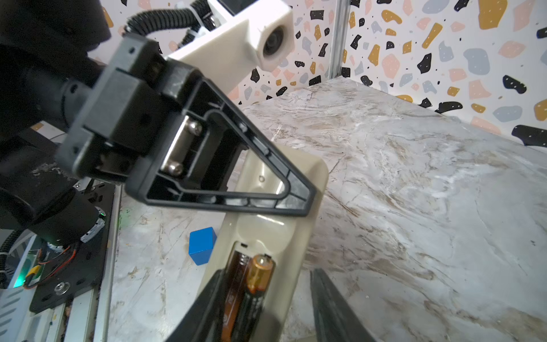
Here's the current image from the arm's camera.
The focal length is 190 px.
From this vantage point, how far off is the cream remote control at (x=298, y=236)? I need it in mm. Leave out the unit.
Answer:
100
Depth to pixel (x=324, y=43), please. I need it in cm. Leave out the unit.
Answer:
67.4
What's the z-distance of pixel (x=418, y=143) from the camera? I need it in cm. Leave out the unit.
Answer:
39.4
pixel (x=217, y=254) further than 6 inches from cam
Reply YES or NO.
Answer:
NO.
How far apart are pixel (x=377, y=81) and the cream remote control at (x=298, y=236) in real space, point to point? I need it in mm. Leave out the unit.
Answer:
686
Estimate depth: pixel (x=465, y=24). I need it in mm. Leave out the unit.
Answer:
410
